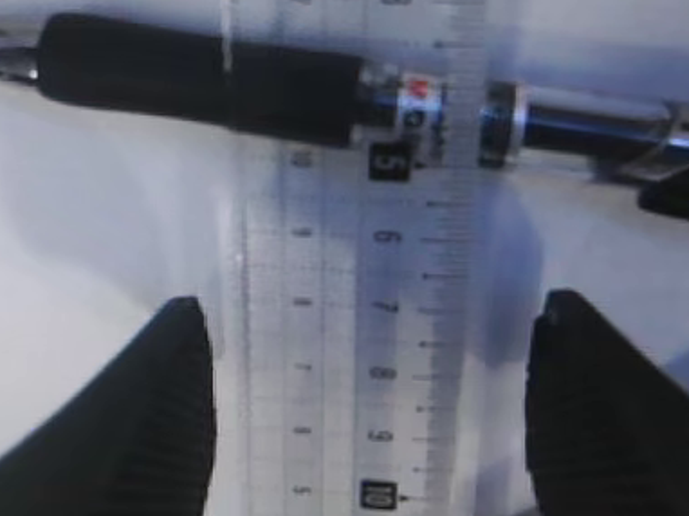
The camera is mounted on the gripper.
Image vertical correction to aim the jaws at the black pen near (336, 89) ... up
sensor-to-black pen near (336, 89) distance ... 107 millimeters
